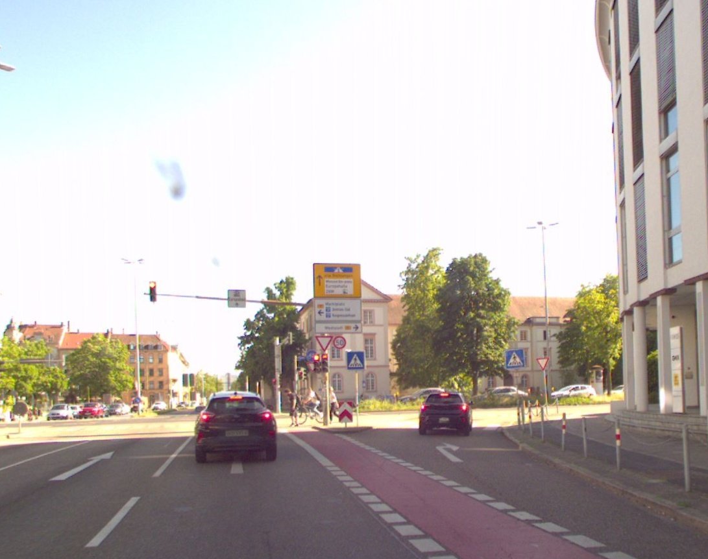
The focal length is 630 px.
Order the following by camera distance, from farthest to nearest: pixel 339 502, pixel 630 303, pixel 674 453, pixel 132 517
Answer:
pixel 630 303 → pixel 674 453 → pixel 339 502 → pixel 132 517

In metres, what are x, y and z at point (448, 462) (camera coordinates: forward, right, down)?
(13.10, 2.06, 3.91)

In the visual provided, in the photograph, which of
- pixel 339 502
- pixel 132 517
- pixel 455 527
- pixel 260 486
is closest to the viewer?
pixel 455 527

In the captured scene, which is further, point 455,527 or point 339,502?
point 339,502

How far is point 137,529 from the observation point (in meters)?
6.88

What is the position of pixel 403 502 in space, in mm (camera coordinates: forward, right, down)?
(8261, 682, 3029)

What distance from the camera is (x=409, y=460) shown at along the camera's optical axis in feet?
43.7

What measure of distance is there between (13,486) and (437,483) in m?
7.13

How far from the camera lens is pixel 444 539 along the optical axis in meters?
6.08

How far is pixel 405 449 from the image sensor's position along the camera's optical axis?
15.9m

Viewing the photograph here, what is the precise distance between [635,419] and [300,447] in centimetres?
1065

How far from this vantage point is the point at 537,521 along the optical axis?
6907 millimetres

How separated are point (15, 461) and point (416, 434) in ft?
40.3

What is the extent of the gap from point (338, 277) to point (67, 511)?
2036 centimetres

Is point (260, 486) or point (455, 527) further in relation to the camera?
point (260, 486)

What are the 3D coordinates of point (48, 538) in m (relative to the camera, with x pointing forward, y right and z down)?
(6.52, -3.26, 2.73)

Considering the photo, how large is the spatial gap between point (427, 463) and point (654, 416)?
9.52m

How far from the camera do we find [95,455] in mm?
15397

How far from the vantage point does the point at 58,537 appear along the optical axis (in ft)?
21.3

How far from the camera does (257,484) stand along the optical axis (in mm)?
10123

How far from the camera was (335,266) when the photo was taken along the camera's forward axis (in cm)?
2792

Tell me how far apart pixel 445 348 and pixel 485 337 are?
440 centimetres

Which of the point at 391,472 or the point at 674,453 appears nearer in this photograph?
the point at 391,472
